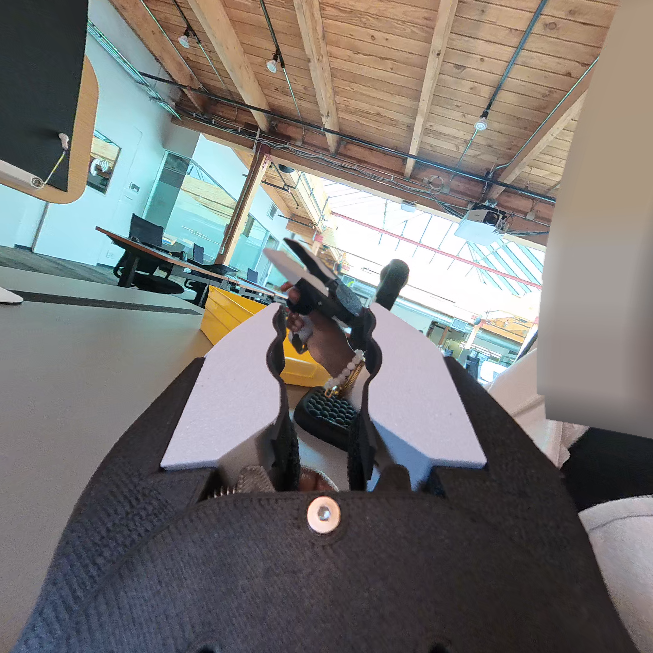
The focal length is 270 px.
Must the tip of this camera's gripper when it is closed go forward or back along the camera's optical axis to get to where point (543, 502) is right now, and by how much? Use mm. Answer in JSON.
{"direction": "back", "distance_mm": 89}

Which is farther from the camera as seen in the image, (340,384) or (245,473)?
(340,384)

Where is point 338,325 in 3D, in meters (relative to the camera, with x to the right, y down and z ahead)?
(0.017, -0.001, 0.366)

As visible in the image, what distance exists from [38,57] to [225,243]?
476.6 cm

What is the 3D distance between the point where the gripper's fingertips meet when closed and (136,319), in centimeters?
50.8

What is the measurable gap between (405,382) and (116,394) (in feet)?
0.962

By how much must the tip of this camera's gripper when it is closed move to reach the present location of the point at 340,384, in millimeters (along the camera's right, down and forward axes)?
(21, 95, 259)

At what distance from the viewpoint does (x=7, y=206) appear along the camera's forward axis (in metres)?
3.433

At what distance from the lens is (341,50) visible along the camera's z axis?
9.637 feet

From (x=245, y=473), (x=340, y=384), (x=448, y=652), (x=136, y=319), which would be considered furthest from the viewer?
(x=136, y=319)

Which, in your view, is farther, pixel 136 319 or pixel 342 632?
pixel 136 319

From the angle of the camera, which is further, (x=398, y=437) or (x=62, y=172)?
(x=62, y=172)

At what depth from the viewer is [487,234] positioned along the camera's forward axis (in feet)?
12.374

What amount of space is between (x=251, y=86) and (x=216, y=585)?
5194mm

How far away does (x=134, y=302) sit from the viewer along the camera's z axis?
63.1 centimetres

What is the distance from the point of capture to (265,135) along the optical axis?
4.632 meters

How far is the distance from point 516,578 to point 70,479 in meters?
0.223

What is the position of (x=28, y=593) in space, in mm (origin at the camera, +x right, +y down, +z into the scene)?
(-120, 107, 110)

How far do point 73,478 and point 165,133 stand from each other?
658.5 cm

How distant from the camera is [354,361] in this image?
37.8 cm

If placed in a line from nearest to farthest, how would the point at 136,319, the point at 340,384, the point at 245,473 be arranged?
1. the point at 245,473
2. the point at 340,384
3. the point at 136,319

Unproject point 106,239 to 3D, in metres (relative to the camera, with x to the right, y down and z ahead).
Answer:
(-3.803, -1.507, 4.732)

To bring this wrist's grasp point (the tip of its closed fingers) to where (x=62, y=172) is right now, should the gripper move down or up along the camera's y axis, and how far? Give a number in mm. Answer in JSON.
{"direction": "up", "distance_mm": 217}

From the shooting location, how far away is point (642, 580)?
0.115 m

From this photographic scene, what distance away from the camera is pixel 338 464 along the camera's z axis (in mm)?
298

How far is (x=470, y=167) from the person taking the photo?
12.636 ft

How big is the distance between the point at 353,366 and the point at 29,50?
58.2cm
